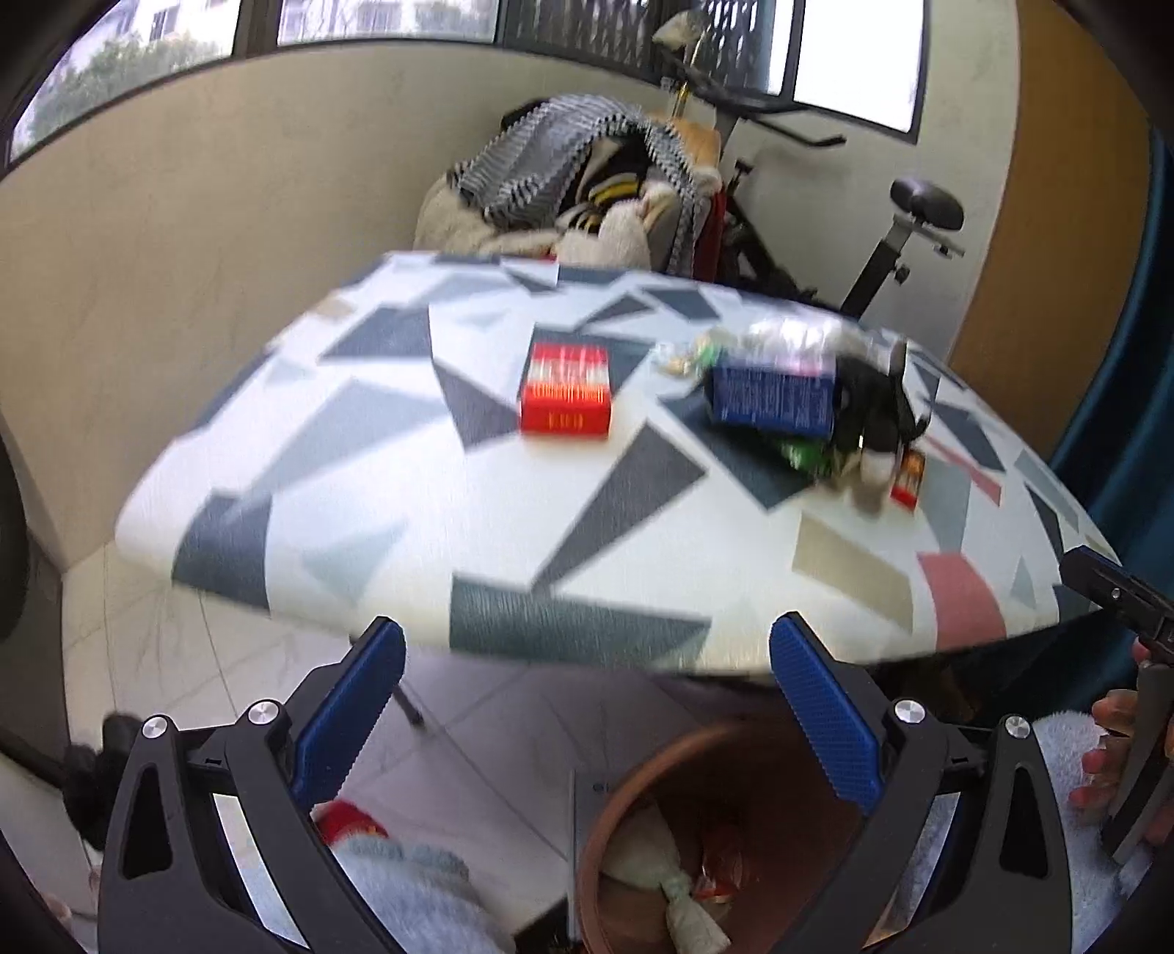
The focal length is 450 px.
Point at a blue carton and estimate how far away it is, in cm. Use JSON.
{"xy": [784, 398], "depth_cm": 25.9}
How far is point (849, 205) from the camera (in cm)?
100.5
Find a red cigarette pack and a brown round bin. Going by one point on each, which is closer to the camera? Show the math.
Red cigarette pack: pixel (569, 392), depth: about 28.3 cm
Brown round bin: pixel (760, 770), depth: about 34.2 cm
Depths: 28.3 < 34.2
Answer: red cigarette pack
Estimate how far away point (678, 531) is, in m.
0.235
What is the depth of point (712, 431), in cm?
30.9
